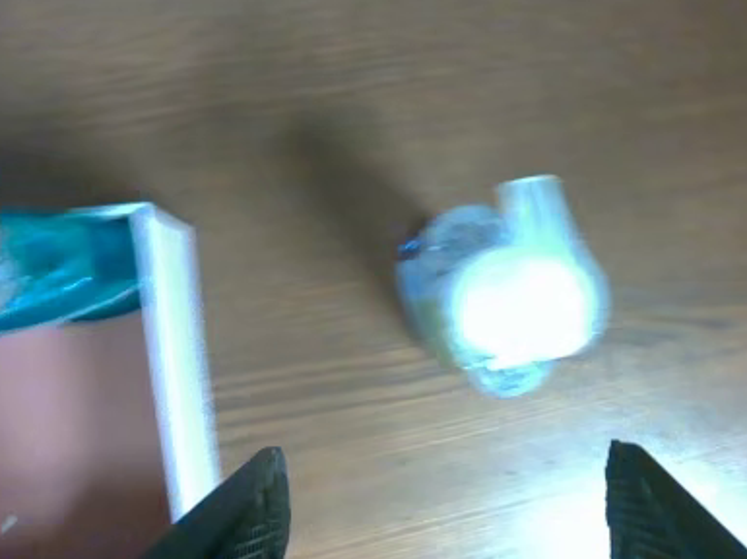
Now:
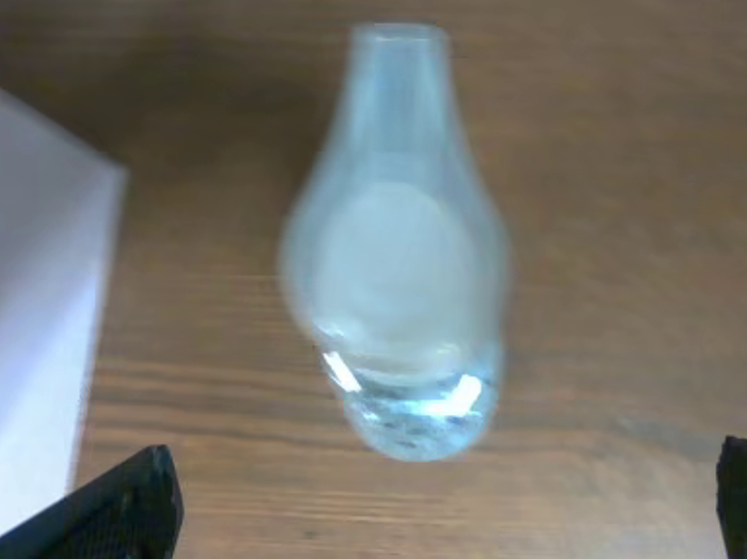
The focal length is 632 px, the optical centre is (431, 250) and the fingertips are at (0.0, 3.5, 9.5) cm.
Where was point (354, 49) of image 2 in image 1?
[349, 95]
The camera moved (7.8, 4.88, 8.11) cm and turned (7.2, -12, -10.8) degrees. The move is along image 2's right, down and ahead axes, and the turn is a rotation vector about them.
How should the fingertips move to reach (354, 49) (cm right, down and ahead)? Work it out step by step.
In image 1: (349, 95)
Lens distortion: small
Without the rotation = (349, 95) rotated by (-7.2, 12, 10.8) degrees = (504, 177)
Parallax in x = 504 - 354 = 150 px
Pixels from centre = 504 - 431 = 73 px
Depth = (focal length * move right - pixels from centre * move ahead) / parallax = (632 * 7.8 - 73 * 8.11) / 150 = (4929.6 - 592.03) / 150 = 4337.57 / 150 = 28.9 cm
Right of the camera = (x - centre x) * depth / focal length = (354 - 431) * 28.9 / 632 = -3.5 cm
Down from the camera = (y - centre y) * depth / focal length = (49 - 250) * 28.9 / 632 = -9.2 cm
Offset = (right, down, depth) - fingertips = (-3.5, -9.2, 28.9) - (0.0, 3.5, 9.5) = (-3.5, -12.7, 19.4) cm
Between the fingers? no
